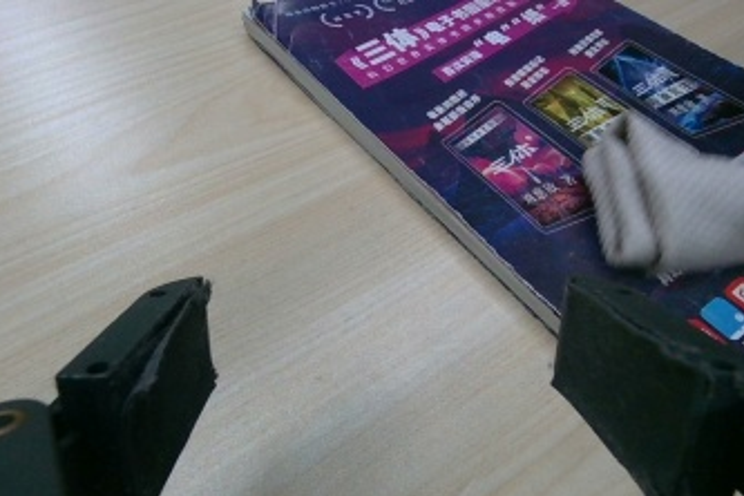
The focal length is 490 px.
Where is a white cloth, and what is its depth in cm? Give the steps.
Location: (687, 204)
Edges: (668, 272), (709, 156)
Size in pixels = √((709 − 668)² + (272 − 156)²) = 123 px
Actual size ≈ 4.0 cm
Distance = focal length × actual size ÷ size in pixels = 490 × 4.0 ÷ 123 = 15.9 cm
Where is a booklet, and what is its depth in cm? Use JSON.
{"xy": [477, 88], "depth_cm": 21.8}
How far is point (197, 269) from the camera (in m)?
0.167
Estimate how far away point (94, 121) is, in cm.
20.8
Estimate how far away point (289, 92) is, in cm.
22.3
